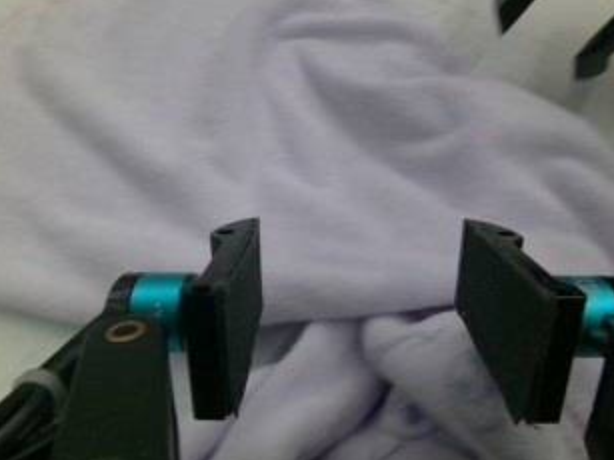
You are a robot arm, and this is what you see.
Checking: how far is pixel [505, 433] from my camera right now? approximately 11.4 centimetres
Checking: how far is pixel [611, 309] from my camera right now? approximately 7.2 centimetres
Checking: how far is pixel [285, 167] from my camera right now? approximately 23.0 centimetres
